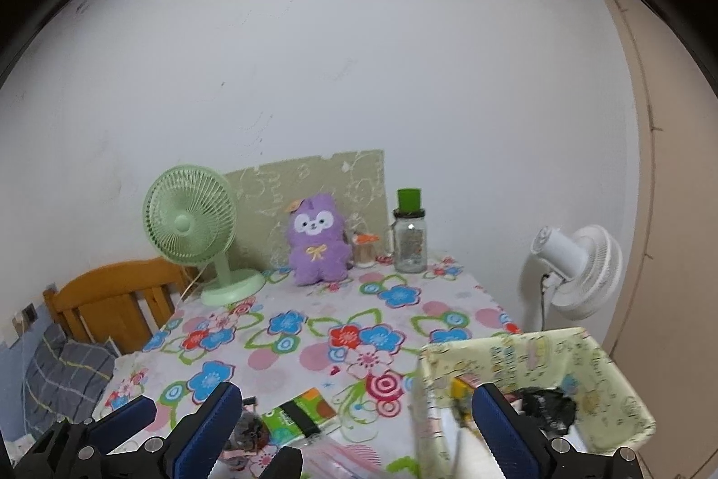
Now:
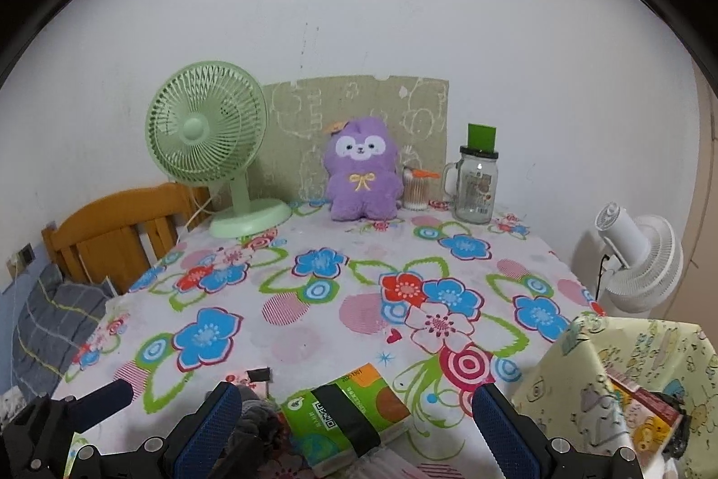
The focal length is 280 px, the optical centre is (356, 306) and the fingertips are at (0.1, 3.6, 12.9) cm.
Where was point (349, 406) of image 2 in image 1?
[300, 411]
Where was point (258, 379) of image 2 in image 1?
[248, 403]
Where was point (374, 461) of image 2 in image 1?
[315, 441]
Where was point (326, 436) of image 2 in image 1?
[287, 429]
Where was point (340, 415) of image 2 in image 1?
[296, 417]
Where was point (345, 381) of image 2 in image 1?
[299, 398]
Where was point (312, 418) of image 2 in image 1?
[279, 419]
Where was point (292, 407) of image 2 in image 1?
[268, 415]
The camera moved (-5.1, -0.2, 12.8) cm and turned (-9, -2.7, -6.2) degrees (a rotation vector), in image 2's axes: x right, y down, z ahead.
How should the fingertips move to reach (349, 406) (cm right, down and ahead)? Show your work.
In image 1: (300, 411)
Lens distortion: too large to triangulate
Depth by eye ≈ 16.9 cm
Right of the camera ≈ -0.4 cm
Down from the camera ≈ 6.3 cm
From the fingertips = (right, down, depth) - fingertips = (-0.4, 6.3, 16.9) - (0.1, 3.6, 12.9) = (-0.5, 2.7, 4.0) cm
If I closed now, would that point be between the fingertips? no
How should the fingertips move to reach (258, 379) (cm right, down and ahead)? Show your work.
In image 1: (248, 403)
Lens distortion: too large to triangulate
Depth by eye ≈ 21.0 cm
Right of the camera ≈ -7.9 cm
Down from the camera ≈ 5.9 cm
From the fingertips = (right, down, depth) - fingertips = (-7.9, 5.9, 21.0) - (0.1, 3.6, 12.9) = (-8.0, 2.3, 8.1) cm
If I closed now, would that point be between the fingertips? no
